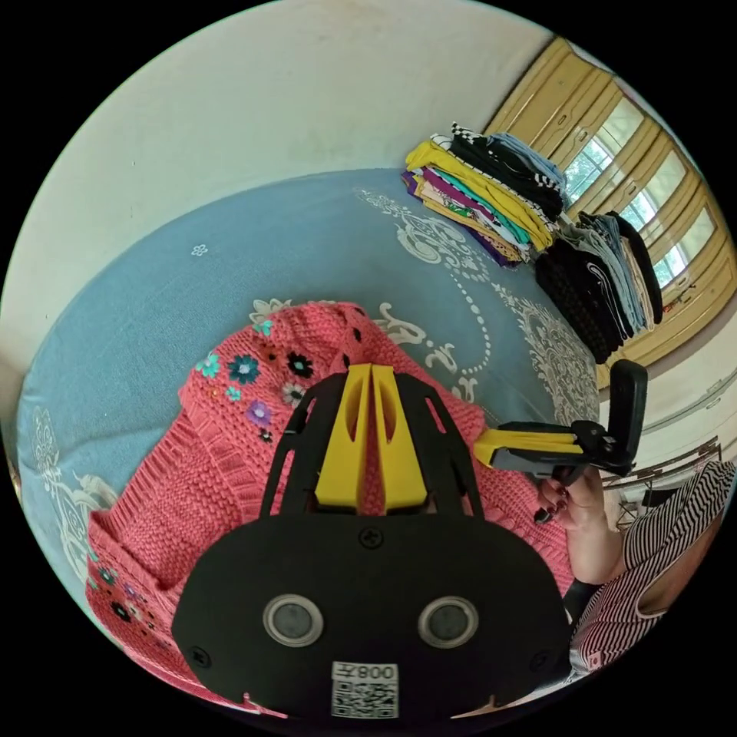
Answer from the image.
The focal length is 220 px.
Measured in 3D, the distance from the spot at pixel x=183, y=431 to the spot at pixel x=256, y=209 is 36.4 cm.
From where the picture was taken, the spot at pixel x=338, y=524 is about 4.9 cm away.
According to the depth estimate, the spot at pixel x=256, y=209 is 27.7 cm from the camera.
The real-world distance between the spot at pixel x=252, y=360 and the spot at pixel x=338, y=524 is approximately 15.1 cm.
